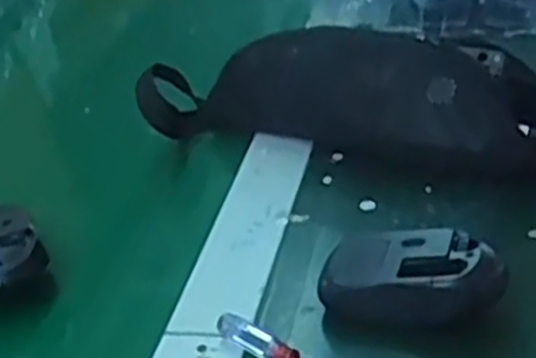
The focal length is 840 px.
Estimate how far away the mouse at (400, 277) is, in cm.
47.6
